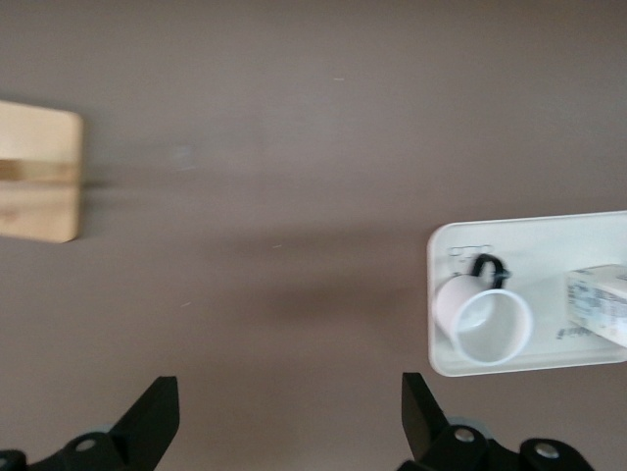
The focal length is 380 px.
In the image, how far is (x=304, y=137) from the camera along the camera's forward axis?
1.574ft

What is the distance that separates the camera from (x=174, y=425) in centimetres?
14.7

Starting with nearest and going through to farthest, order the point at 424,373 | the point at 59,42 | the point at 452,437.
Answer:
the point at 452,437, the point at 59,42, the point at 424,373

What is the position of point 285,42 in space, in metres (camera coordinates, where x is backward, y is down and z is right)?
(-0.459, -0.240, -0.038)

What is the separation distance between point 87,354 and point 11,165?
0.260m

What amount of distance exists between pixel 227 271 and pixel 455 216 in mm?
311

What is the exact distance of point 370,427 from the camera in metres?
0.553

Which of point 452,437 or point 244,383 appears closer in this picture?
point 452,437

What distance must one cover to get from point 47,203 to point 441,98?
51.3cm

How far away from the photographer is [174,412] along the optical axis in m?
0.147

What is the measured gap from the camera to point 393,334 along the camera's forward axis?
0.530 m

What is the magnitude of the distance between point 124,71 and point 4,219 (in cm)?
24.1

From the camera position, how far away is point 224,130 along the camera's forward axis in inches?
18.67

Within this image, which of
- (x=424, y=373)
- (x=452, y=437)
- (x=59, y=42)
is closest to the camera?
(x=452, y=437)

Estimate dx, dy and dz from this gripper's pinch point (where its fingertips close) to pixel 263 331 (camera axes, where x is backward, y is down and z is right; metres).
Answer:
(-0.356, 0.063, -0.063)

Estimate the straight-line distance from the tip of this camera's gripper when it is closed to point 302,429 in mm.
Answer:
439

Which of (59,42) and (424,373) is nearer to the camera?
(59,42)

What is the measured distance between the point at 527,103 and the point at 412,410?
48.4cm

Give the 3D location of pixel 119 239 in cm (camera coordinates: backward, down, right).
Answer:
(-49.1, 0.0, -25.7)

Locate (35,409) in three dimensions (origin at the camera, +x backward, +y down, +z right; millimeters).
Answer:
(-527, 237, -393)

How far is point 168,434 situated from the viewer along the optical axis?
13.9 cm

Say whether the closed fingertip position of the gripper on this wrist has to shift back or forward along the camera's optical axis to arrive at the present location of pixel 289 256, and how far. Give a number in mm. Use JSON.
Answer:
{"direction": "forward", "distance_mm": 340}

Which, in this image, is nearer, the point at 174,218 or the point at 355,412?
the point at 174,218

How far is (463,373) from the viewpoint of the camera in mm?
541

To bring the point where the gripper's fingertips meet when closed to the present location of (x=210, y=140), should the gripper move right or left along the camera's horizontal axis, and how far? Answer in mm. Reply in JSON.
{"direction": "left", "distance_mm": 123}

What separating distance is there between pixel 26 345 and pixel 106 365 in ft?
0.352

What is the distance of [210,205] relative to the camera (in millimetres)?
489
